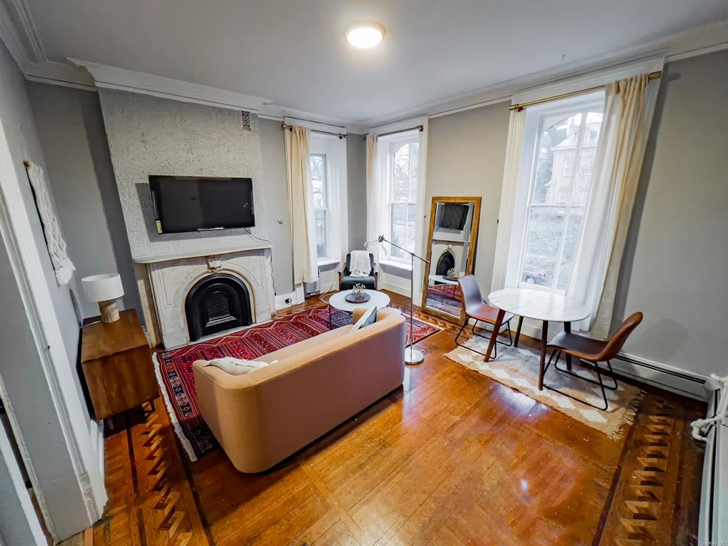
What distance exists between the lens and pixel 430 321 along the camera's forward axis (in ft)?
12.8

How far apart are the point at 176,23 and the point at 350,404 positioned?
2804 millimetres

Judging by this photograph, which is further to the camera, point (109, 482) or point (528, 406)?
point (528, 406)

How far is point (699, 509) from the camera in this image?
1.57 m

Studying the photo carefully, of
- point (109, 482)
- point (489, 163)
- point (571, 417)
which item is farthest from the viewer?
point (489, 163)

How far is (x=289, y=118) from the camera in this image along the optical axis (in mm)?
3896

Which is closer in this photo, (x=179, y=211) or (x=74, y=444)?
(x=74, y=444)

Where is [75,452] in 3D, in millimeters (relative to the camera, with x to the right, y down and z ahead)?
(-1398, 872, 1418)

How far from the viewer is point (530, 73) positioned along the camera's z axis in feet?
9.01

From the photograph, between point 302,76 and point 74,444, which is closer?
point 74,444

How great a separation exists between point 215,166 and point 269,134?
91 centimetres

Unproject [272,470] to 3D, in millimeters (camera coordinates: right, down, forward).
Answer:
(-568, 1224, 1812)

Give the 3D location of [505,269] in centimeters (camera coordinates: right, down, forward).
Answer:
(162, -4, 335)

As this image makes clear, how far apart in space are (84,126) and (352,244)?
11.6 ft

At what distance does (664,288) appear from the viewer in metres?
2.44

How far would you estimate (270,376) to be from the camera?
1606mm

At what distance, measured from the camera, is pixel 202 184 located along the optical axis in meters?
3.23

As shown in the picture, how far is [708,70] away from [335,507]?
383cm

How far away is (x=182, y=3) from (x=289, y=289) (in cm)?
333

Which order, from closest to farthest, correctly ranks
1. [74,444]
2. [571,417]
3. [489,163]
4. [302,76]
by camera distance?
[74,444]
[571,417]
[302,76]
[489,163]

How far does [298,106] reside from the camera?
12.2 feet

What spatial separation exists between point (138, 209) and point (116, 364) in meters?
1.75

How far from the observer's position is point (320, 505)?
1.61 meters
